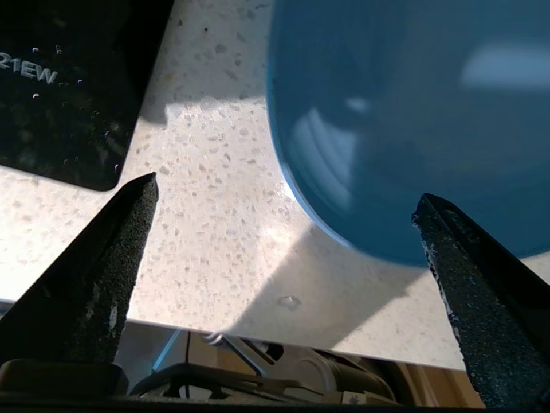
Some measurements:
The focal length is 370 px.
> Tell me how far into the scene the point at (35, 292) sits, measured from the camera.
7.3 cm
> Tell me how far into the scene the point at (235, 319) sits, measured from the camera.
23.6 cm
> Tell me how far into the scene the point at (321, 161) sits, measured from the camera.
15.4 cm
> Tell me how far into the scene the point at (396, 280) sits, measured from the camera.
23.9 cm
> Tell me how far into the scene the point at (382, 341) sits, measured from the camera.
29.4 cm
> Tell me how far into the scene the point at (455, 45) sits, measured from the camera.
14.3 cm
